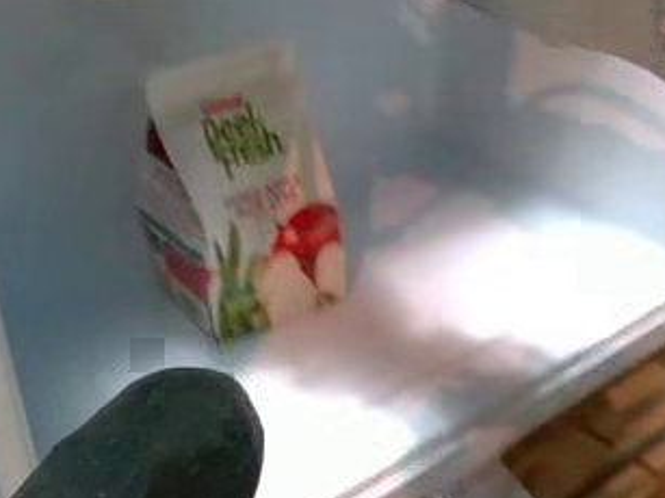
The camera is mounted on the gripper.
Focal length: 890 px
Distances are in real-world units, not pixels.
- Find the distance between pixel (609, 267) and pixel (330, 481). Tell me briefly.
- 214 mm
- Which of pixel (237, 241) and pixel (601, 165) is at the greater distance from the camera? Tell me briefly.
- Pixel (601, 165) is more distant.
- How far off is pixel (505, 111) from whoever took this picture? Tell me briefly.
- It's about 527 mm away.
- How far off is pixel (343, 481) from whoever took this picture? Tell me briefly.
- Estimated at 325 mm.
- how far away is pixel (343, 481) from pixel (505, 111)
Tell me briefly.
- Approximately 281 mm.
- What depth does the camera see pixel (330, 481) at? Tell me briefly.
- It's about 324 mm away.
